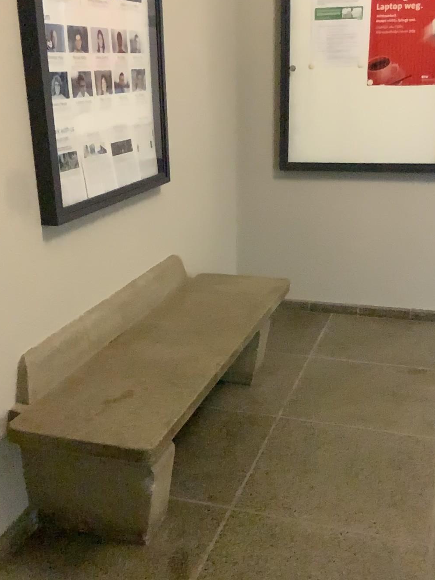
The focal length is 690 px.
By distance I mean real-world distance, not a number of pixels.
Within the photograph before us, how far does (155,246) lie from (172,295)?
9.5 inches

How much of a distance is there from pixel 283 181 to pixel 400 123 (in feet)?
2.45

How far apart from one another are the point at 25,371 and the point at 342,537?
1173mm

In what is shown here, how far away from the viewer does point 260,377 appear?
11.3 feet

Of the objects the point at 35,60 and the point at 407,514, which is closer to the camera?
the point at 35,60

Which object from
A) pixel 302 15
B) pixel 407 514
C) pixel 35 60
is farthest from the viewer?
pixel 302 15

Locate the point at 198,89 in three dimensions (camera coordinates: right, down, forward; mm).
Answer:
(-99, -1038, 3630)

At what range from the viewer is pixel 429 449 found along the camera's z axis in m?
2.75

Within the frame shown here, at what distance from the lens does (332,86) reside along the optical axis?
12.8 feet

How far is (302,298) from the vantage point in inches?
171

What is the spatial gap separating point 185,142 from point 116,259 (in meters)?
0.90

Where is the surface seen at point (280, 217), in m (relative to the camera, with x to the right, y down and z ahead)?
(0.38, -0.44, 4.24)

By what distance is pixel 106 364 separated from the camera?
2.54m

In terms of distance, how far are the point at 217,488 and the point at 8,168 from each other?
52.9 inches

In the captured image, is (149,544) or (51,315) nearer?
(149,544)

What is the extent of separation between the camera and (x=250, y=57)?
403 centimetres

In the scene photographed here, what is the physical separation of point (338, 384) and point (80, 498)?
150cm

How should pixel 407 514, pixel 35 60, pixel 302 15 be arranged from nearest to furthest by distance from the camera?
pixel 35 60
pixel 407 514
pixel 302 15

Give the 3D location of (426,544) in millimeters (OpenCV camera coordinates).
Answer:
(674, 817, 2208)

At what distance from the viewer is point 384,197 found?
4014mm

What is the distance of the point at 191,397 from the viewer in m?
2.30

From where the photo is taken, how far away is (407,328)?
4.00 m

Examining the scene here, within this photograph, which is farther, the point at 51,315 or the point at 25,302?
the point at 51,315
